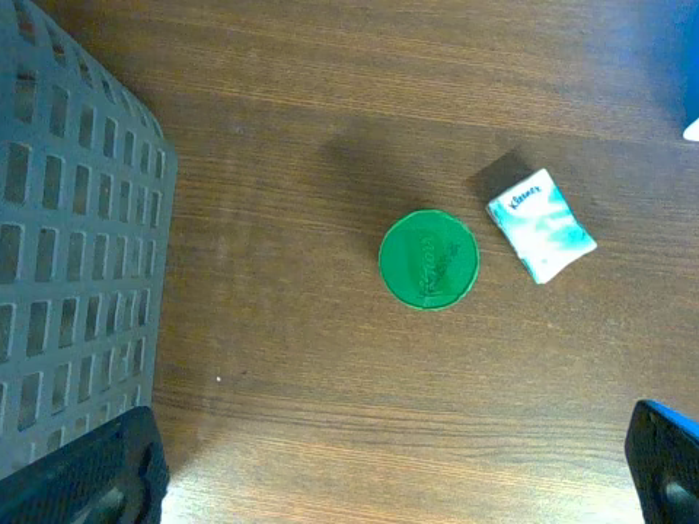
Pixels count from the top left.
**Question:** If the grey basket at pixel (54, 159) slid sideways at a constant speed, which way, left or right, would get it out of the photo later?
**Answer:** right

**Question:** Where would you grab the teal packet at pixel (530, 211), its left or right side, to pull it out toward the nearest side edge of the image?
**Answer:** right

